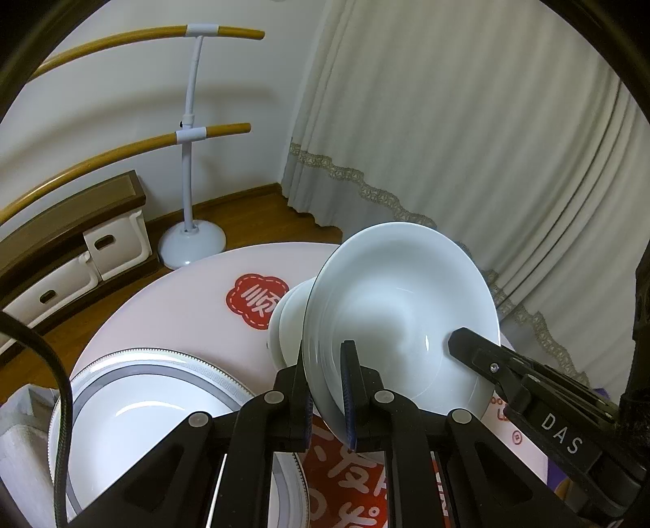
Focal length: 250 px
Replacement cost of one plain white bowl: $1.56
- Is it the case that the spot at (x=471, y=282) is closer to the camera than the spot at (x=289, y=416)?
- no
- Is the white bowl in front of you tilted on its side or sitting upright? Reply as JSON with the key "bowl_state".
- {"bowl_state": "tilted on its side"}
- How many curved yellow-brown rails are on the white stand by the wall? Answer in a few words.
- Two rails.
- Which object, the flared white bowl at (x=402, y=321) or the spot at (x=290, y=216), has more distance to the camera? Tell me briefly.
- The spot at (x=290, y=216), by depth.
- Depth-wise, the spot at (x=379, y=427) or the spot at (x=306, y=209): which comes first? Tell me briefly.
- The spot at (x=379, y=427), I think.
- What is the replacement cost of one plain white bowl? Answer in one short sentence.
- One plain white bowl costs $1.56 to replace.
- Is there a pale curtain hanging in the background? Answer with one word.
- Yes
